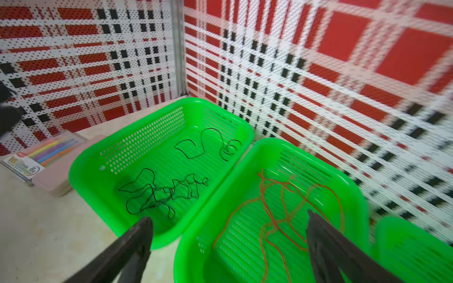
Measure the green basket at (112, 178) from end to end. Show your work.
True size ≈ 37.3 cm
Edge pixels: (104, 221), (218, 106)
Size in the image = √((218 − 104)² + (221 − 106)²) = 162 px
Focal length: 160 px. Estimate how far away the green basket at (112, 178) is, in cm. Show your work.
Distance = focal length × true size / size in the image = 160 × 37.3 / 162 = 36.8 cm
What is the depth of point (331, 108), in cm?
38.5
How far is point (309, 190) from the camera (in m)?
0.43
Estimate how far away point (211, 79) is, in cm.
62.9
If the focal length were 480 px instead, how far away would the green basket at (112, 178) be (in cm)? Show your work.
Distance = focal length × true size / size in the image = 480 × 37.3 / 162 = 110.5 cm
